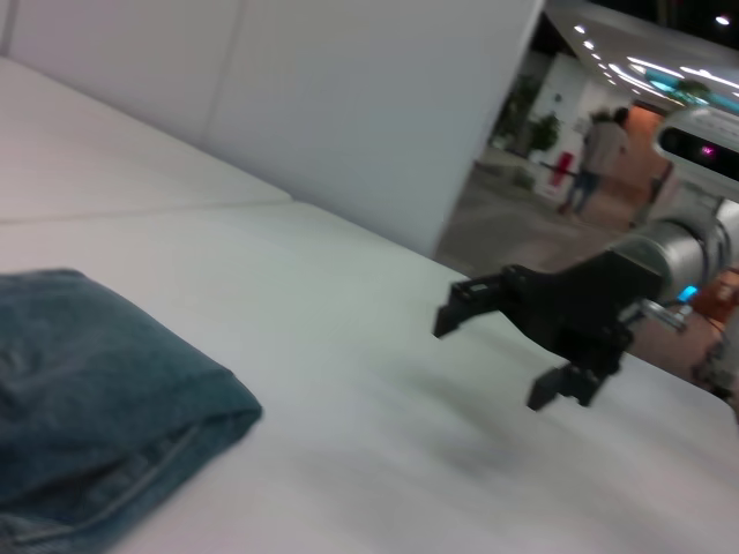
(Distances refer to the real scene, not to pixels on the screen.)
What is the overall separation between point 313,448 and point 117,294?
6.56 inches

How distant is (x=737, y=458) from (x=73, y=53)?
3.322 feet

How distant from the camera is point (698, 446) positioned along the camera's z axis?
1.994 feet

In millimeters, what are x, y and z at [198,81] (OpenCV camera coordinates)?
(-230, -281, 997)

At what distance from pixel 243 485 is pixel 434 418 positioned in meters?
0.175

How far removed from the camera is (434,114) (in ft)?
2.869

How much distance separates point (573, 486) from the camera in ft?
1.506

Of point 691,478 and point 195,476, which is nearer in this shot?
point 195,476

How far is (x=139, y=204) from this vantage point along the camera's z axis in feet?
2.218

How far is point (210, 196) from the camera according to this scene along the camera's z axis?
0.796 metres

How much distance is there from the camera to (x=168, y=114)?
3.364 ft

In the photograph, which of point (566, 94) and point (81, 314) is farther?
point (566, 94)

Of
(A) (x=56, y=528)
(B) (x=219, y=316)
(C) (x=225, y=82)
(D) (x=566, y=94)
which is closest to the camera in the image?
(A) (x=56, y=528)

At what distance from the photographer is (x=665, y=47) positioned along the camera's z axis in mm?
5913

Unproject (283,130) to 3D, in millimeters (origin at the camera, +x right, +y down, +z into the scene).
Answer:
(-106, -204, 957)

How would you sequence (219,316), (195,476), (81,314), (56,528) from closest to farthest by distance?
(56,528), (195,476), (81,314), (219,316)

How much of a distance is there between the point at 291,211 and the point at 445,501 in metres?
0.530

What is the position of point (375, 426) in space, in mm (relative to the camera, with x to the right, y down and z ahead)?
(9, 91, 438)

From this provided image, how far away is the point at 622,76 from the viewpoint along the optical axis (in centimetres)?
606.2

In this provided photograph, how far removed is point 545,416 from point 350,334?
0.541 feet

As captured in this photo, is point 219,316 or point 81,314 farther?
point 219,316

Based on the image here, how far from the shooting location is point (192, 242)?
631mm

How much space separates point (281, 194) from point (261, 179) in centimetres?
6.8
